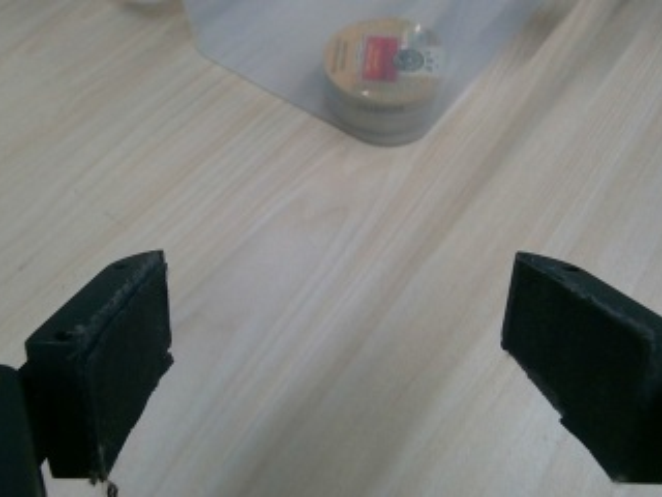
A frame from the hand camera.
(1) How far is the small round tin located at (381, 63) from me, looking through this camera?
Solution: Approx. 24.9 cm
(2) Compute the depth of point (576, 189) in camera coordinates.
Solution: Approx. 24.0 cm
(3) From the camera's point of view, is point (301, 253) more than 30 cm away?
Solution: No
(4) If you stretched a string from point (69, 164) straight to point (85, 297), how long would it be?
Solution: Approx. 21.3 cm
(5) From the camera's point of view, is point (392, 338) more than 8 cm away?
Solution: Yes
(6) Depth estimate for point (69, 164), please.
Solution: Approx. 24.7 cm
